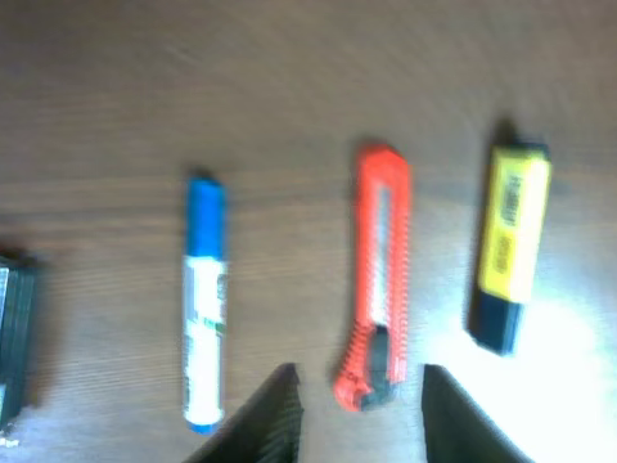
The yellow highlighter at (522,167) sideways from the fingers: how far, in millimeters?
Right 79 millimeters.
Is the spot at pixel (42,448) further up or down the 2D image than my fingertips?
Down.
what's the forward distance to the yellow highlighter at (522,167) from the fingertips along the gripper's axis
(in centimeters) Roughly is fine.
Around 13 centimeters.
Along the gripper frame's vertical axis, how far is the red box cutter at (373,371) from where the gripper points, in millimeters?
Down 97 millimeters.
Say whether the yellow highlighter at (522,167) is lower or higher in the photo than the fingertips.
Higher.
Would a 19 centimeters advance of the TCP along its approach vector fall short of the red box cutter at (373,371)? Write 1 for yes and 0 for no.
0
